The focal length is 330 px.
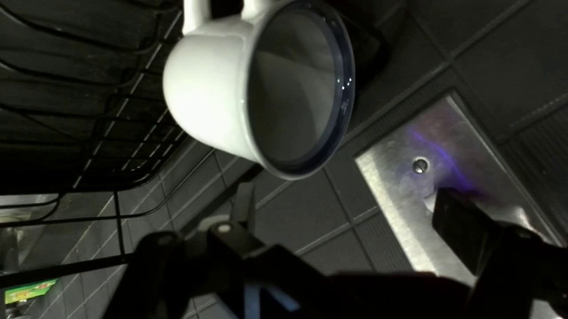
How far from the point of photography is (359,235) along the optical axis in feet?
0.66

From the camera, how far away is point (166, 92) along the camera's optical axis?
192mm

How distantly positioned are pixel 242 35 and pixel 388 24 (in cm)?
9.7

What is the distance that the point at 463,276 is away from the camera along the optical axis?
0.524ft

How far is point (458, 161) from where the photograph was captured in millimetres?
163

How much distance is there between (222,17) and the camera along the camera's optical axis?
0.18 metres

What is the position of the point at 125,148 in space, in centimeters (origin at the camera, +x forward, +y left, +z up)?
(29.9, 14.5, 1.1)

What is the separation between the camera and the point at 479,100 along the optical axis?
0.527 ft

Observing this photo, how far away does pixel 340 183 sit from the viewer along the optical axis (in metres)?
0.21

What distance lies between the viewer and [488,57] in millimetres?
158

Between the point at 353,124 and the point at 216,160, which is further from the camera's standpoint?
the point at 216,160

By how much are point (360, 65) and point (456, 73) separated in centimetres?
5.6

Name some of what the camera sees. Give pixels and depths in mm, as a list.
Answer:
- white mug [209,89]: 156 mm
- metal wall plate [390,172]: 186 mm

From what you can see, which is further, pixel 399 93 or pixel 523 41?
pixel 399 93

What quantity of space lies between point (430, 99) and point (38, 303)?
34.02 inches

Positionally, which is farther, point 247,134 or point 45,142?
point 45,142

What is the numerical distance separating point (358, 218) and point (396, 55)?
10.0 centimetres

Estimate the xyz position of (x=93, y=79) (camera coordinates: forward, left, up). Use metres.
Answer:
(0.214, 0.125, 0.052)
